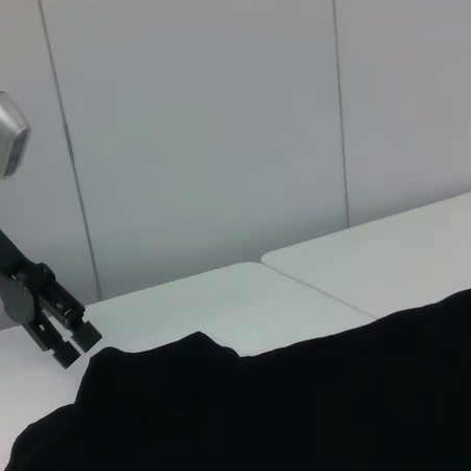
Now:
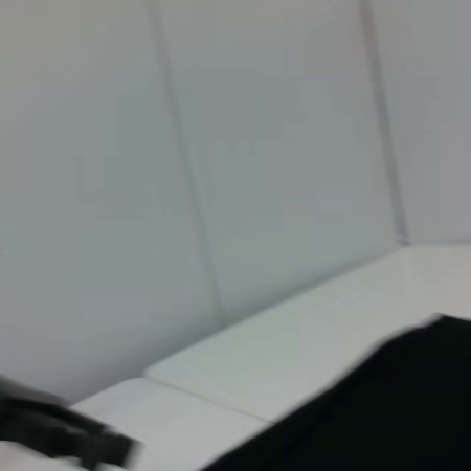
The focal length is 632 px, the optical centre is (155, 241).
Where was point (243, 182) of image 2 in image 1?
[397, 70]
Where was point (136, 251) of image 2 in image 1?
[266, 133]
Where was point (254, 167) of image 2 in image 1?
[414, 54]
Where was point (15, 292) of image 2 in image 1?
[139, 158]
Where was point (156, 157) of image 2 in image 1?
[305, 30]
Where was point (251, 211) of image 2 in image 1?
[400, 104]
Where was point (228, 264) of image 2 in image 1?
[363, 159]
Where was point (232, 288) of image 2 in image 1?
[362, 185]
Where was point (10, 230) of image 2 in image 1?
[142, 94]
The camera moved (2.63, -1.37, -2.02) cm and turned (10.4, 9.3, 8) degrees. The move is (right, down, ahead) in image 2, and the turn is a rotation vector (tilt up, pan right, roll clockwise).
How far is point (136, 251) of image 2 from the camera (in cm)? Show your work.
Match in image 1: (266, 133)
Lens distortion: small
With the camera's turn undone = (266, 133) rotated by (-10.4, -9.3, -8) degrees = (154, 242)
Disparity in x = 154 − 136 = 18 px
Pixels from centre = 154 − 155 = -1 px
Depth = (focal length × move right − pixels from centre × move ahead) / disparity = (632 × 2.63 − (-1) × (-2.02)) / 18 = (1662.16 − 2.02) / 18 = 1660.14 / 18 = 92.2 cm
